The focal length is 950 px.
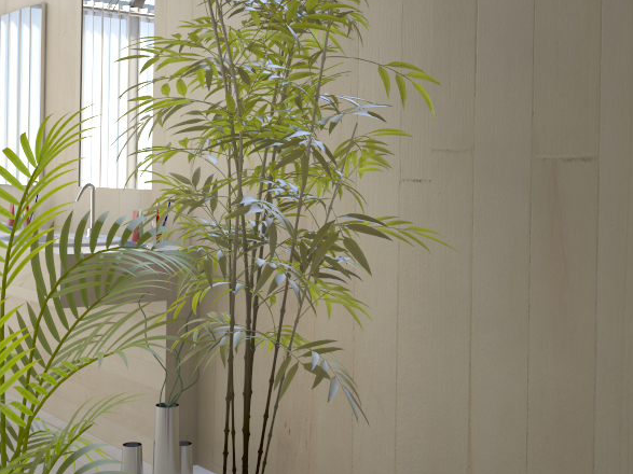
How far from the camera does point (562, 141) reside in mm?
2201

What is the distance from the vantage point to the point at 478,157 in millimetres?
2399

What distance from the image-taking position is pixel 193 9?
135 inches

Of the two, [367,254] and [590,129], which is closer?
[590,129]

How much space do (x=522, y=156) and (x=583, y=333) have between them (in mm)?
437

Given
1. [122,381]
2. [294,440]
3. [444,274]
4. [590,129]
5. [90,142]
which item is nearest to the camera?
[590,129]

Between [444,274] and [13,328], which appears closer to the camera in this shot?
[444,274]

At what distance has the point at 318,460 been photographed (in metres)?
2.93

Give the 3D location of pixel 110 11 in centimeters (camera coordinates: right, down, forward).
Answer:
(-86, -95, 394)

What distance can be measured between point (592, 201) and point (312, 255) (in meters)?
0.64

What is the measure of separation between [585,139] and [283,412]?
1.39 m

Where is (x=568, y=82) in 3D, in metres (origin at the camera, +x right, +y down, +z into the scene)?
(0.58, -0.35, 2.18)

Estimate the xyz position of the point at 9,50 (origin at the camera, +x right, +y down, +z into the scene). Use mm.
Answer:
(-1555, -946, 4745)

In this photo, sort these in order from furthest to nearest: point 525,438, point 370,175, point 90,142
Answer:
point 90,142 > point 370,175 > point 525,438

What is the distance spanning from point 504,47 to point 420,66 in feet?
0.94

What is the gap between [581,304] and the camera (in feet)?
7.15

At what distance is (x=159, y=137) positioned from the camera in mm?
3633

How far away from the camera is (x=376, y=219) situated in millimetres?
2163

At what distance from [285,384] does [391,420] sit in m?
0.64

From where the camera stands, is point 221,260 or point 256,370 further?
point 256,370

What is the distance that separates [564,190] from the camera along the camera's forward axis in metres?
2.20

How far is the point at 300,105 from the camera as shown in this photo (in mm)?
1992

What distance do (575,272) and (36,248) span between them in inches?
46.7
